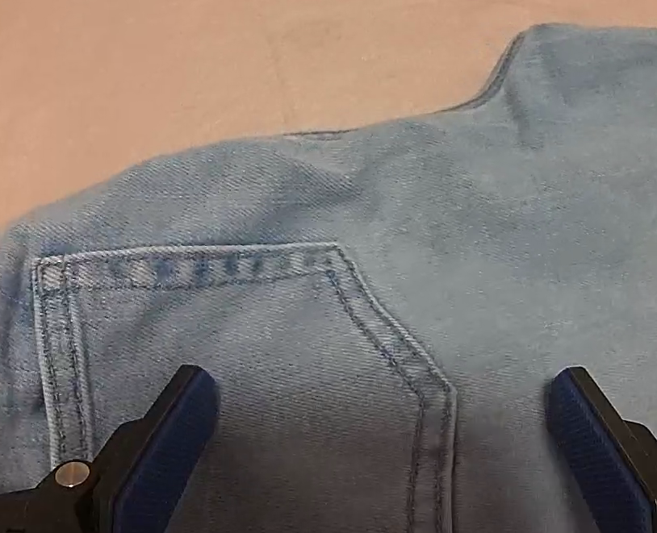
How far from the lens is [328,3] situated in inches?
9.31

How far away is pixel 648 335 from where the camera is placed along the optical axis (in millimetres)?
129

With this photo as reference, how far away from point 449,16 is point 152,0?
176 mm

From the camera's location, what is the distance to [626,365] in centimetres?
12.5

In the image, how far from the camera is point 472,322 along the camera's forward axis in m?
0.13

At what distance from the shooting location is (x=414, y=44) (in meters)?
0.21

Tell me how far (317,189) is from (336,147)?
0.02m

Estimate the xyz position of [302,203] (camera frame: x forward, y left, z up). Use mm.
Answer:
(144, 8, 18)

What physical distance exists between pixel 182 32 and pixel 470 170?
174mm

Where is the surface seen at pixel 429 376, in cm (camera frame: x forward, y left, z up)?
(12.3, -2.5, -2.8)

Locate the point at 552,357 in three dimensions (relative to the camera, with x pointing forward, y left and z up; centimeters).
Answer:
(12.6, -6.0, -2.6)

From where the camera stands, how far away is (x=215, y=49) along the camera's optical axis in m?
0.22

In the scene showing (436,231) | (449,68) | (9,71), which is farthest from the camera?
(9,71)

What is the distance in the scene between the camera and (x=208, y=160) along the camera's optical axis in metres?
0.14

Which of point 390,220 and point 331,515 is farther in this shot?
point 390,220

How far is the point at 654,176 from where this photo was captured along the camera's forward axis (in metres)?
0.15

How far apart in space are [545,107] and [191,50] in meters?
0.17

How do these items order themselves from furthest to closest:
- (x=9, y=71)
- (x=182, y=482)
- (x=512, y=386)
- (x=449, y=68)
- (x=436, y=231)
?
1. (x=9, y=71)
2. (x=449, y=68)
3. (x=436, y=231)
4. (x=512, y=386)
5. (x=182, y=482)

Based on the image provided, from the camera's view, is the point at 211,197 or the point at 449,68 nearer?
the point at 211,197

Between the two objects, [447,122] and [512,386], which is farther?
[447,122]

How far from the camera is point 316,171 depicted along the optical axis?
0.15m

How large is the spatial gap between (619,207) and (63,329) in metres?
0.17
